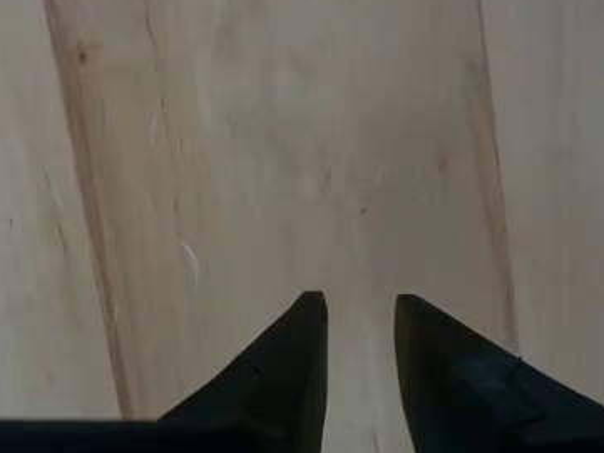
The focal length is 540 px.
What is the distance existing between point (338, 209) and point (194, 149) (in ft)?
0.17

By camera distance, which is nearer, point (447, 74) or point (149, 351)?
point (447, 74)

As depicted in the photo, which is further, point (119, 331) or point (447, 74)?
point (119, 331)

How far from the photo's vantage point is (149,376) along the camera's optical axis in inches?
7.43

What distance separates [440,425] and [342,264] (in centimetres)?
10.0

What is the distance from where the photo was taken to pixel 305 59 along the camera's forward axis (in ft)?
0.56

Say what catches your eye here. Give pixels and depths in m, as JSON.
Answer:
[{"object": "table", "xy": [286, 109], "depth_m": 0.174}]

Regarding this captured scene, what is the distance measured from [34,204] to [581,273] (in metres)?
0.18

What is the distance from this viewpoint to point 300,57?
0.565 feet

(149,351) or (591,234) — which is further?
(149,351)

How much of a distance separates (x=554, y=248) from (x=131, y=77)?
0.483ft

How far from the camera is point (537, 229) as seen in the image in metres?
0.17

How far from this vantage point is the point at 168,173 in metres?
0.18

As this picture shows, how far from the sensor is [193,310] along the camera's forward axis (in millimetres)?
185

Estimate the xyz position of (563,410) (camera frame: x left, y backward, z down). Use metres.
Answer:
(-0.030, -0.061, 0.021)

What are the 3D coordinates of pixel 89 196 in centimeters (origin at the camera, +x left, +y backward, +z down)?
(7.1, -18.5, -1.0)

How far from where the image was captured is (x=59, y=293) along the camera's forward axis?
189 millimetres

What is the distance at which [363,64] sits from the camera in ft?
0.56
